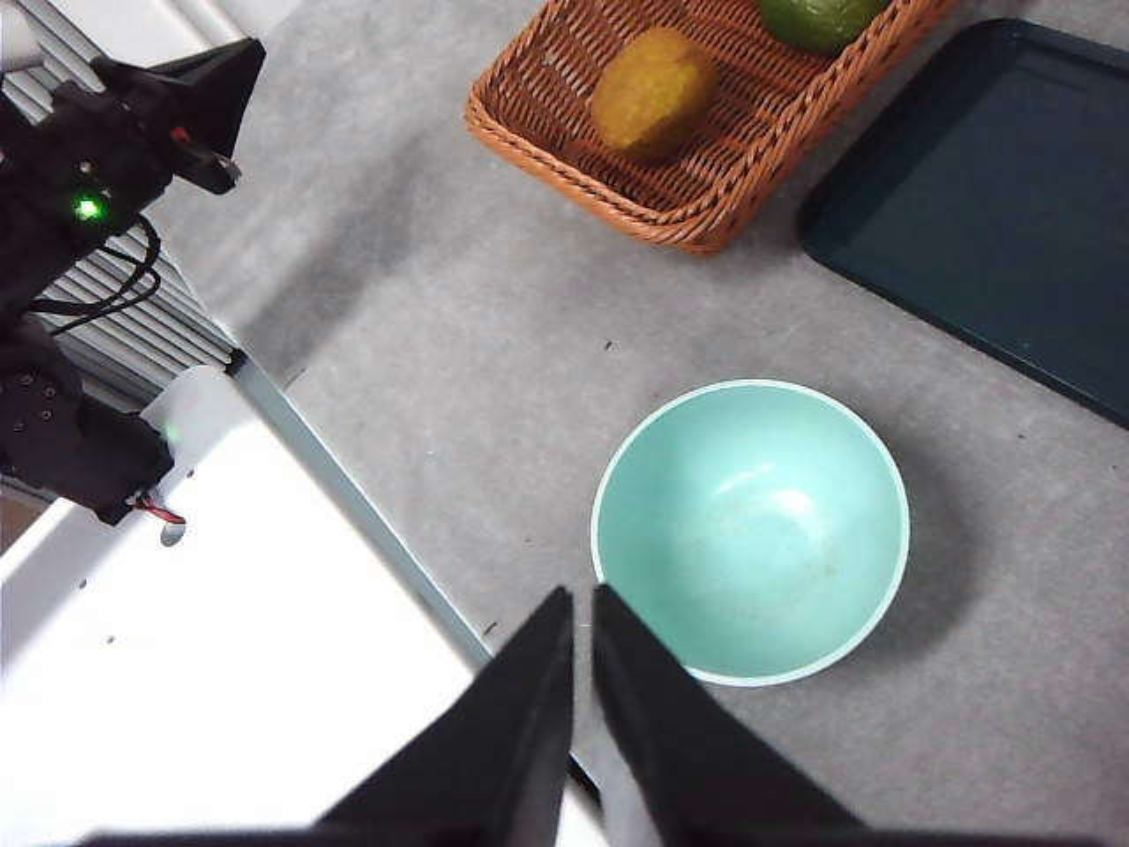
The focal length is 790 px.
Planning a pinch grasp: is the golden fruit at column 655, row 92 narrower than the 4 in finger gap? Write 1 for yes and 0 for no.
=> 1
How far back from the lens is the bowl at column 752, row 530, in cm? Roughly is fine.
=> 36 cm
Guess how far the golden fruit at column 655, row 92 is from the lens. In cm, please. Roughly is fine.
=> 42 cm
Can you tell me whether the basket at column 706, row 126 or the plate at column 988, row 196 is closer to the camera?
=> The plate
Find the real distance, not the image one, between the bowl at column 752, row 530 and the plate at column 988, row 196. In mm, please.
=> 194 mm
